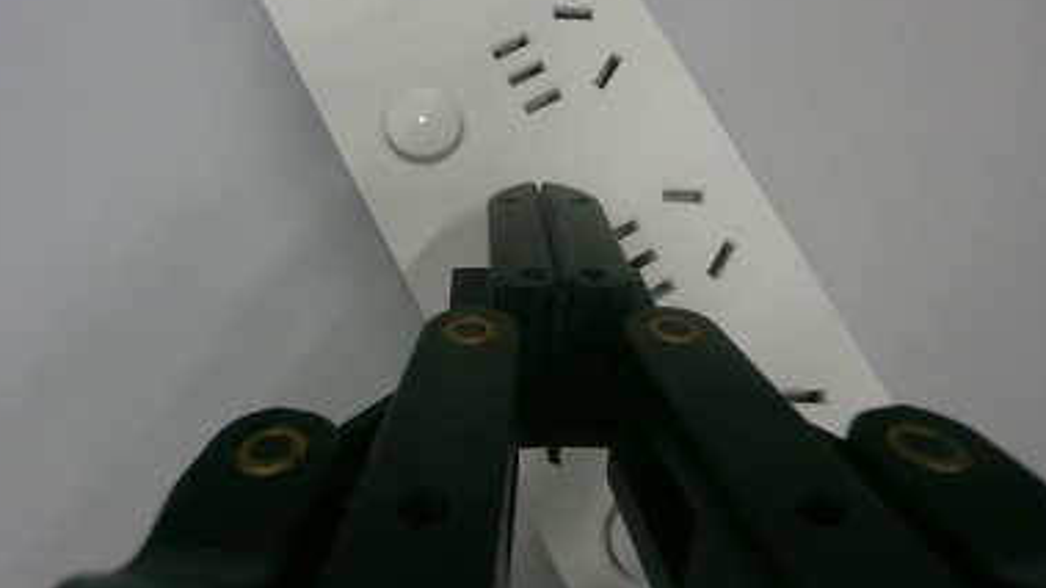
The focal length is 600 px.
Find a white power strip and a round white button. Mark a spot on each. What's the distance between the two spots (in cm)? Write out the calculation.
White power strip: at (487, 62), depth ≈ 11.6 cm
Round white button: at (426, 117), depth ≈ 11.2 cm
Offset in the image plane ≈ 1.6 cm
Depth offset = 11.6 - 11.2 = 0.4 cm
Total distance = √(offset in the image plane² + depth offset²) = √(1.6² + 0.4²) = 1.6 cm
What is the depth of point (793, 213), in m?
0.142
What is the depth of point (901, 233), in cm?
14.2
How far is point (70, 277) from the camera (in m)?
0.137
